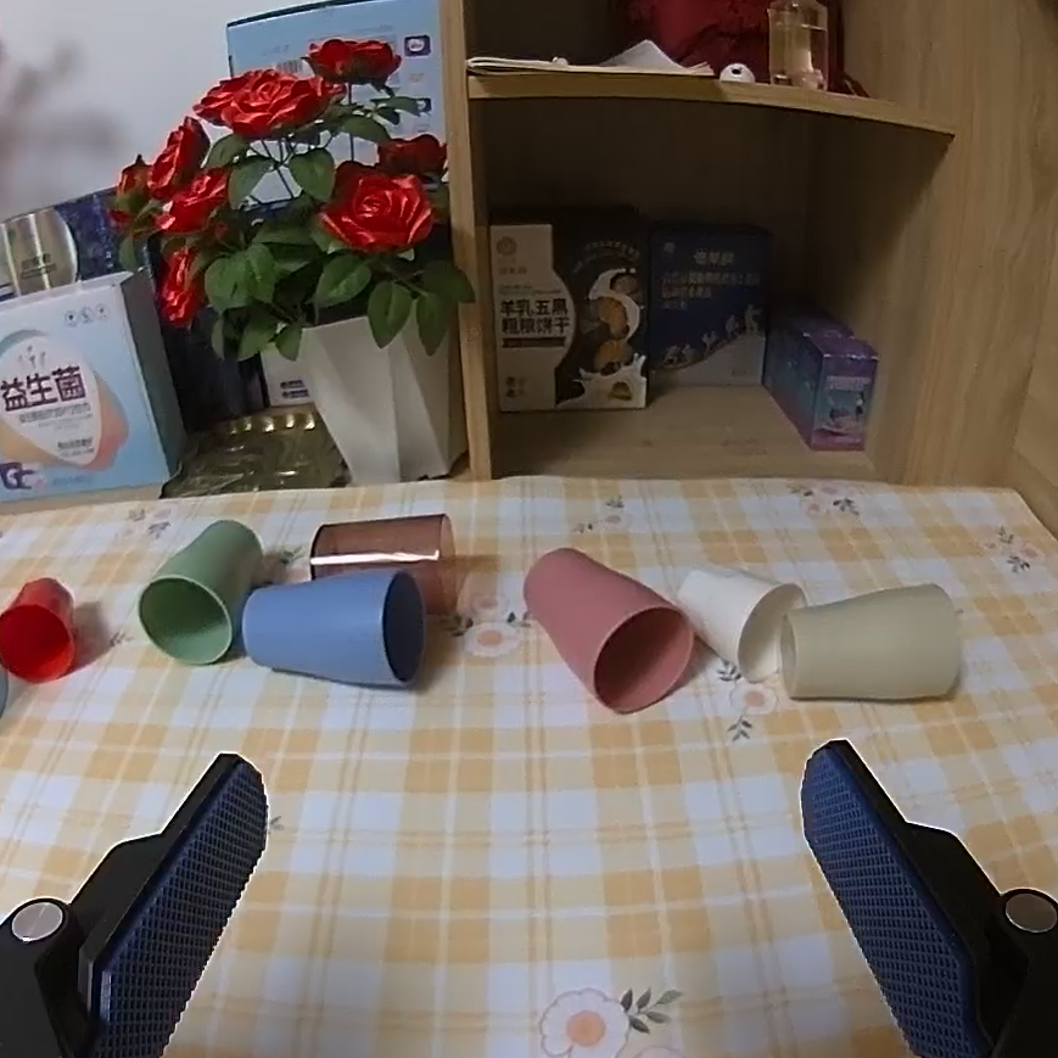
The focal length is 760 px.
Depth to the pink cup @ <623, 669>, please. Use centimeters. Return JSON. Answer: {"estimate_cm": 46.9}
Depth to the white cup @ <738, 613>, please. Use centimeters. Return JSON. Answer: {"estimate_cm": 43.5}
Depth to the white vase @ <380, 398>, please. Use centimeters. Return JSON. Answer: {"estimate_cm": 64.6}
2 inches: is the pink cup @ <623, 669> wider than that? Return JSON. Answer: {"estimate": true}
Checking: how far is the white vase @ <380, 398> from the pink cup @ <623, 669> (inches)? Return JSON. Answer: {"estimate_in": 13.2}
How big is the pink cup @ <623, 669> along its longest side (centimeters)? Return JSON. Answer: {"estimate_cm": 11.8}
